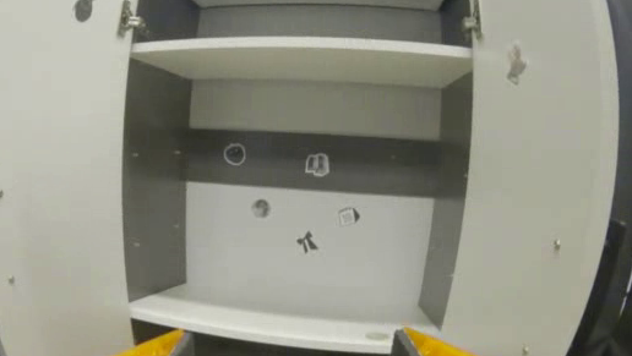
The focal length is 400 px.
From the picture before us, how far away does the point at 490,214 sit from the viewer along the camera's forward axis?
397 millimetres

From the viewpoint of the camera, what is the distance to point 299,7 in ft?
2.539

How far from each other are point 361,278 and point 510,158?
1.876ft

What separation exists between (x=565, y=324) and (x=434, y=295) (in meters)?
0.488

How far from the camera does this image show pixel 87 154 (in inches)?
17.65

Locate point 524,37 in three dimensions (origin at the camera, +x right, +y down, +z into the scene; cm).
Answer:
(19.7, -14.9, 30.8)

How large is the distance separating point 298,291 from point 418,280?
10.82 inches

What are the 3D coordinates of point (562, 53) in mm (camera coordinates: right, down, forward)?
(188, -108, 241)

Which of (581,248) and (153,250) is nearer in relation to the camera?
(581,248)

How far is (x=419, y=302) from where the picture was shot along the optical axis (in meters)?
0.823

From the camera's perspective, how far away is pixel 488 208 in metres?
0.406

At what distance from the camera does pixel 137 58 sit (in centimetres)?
54.4

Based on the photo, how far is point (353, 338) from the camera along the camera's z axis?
1.868 ft

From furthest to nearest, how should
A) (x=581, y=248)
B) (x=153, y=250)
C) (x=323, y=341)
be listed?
1. (x=153, y=250)
2. (x=323, y=341)
3. (x=581, y=248)

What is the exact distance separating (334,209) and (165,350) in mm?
721

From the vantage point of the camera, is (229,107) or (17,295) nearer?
(17,295)

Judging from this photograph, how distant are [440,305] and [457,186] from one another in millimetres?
232

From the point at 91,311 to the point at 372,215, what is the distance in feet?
1.940

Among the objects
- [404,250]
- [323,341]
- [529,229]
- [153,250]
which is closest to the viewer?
[529,229]

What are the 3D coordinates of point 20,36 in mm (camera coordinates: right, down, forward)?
(-300, -171, 293)

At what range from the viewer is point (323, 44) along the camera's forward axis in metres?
0.474

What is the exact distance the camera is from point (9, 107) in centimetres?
29.9

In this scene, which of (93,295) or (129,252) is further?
(129,252)
